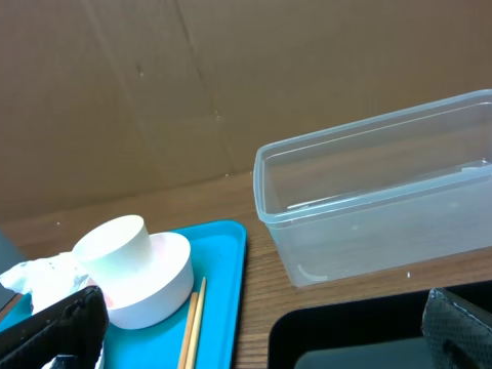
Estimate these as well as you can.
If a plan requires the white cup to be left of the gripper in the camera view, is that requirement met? Yes.
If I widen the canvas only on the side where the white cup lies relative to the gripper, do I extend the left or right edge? Left.
